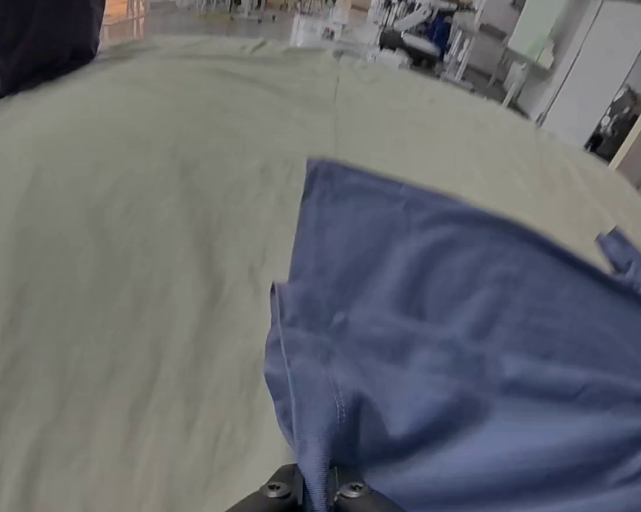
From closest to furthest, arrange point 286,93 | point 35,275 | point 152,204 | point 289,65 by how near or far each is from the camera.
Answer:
1. point 35,275
2. point 152,204
3. point 286,93
4. point 289,65

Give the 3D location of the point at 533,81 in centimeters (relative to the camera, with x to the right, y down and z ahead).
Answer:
(248.3, -220.9, 318.5)

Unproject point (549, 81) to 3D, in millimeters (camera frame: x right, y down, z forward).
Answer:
(2450, -2051, 2843)

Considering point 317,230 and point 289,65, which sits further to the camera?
point 289,65

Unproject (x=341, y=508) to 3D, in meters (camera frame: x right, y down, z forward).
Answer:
(0.006, 0.066, 0.070)

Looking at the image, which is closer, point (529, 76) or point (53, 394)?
point (53, 394)

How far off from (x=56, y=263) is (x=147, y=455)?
0.533ft

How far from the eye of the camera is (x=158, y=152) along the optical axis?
1.035ft

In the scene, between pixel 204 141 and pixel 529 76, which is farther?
pixel 529 76

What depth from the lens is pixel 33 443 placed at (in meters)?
0.12

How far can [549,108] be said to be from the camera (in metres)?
2.82

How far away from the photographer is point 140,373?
6.30 inches

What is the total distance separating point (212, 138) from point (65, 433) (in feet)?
1.03

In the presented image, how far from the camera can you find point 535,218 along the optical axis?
39.4cm

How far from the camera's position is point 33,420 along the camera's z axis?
0.412 feet

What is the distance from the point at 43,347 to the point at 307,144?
1.054ft

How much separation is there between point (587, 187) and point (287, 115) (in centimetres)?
68.0

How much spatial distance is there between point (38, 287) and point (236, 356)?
0.16 m

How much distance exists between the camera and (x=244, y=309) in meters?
0.20

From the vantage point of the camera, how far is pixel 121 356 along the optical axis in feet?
0.54

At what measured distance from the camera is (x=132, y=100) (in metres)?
0.42

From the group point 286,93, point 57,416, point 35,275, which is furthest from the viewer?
point 286,93

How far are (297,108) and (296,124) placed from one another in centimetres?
6.4
